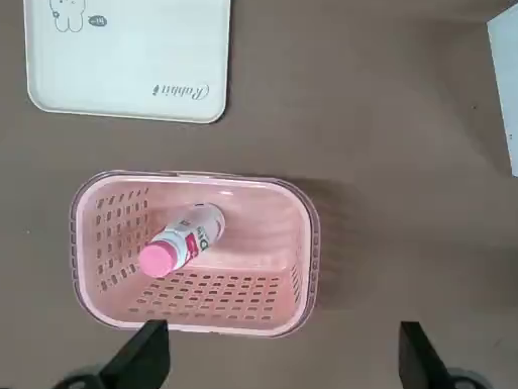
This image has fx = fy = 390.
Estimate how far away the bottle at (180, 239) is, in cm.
48.5
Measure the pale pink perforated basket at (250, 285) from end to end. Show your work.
Physical span ≈ 29.8 cm
Endpoints: (71, 244), (318, 260)
Span in the image = √((318 − 71)² + (260 − 244)²) = 248 px
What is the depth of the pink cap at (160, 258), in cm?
41.1
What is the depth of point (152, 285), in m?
0.587
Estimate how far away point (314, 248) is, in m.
0.465
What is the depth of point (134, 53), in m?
0.596
